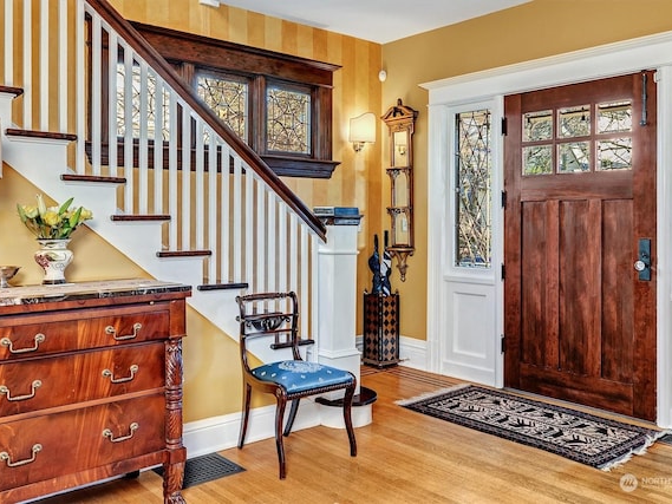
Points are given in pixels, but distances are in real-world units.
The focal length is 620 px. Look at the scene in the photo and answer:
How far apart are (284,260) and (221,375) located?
0.73 metres

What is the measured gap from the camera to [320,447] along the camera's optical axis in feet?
11.1

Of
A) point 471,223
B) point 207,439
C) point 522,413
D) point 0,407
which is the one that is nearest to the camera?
point 0,407

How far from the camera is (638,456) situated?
3.28m

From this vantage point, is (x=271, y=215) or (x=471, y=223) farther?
(x=471, y=223)

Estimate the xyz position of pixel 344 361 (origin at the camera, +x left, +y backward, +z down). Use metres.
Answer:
(-0.05, -3.73, 0.66)

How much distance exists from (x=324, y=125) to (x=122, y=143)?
71.3 inches

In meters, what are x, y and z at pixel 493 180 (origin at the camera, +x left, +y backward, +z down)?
(-1.20, -4.74, -0.55)

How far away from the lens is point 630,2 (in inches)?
158

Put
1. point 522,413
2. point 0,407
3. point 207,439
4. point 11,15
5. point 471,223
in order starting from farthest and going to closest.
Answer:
point 471,223
point 522,413
point 207,439
point 11,15
point 0,407

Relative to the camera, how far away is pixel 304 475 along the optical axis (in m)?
3.00

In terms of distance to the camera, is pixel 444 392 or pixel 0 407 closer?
pixel 0 407

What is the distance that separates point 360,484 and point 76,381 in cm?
138

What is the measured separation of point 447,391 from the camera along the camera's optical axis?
457 cm

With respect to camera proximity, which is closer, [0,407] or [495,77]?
[0,407]

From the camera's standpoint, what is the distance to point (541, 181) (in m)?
4.43

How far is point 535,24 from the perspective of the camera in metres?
4.49

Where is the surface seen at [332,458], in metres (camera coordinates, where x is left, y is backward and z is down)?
(0.02, -3.22, 1.07)

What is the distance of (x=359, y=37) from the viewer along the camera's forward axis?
215 inches

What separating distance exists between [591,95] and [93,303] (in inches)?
135

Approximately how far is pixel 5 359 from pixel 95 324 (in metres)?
0.32

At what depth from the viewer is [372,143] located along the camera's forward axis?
5648 mm

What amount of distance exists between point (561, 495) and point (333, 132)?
352 cm
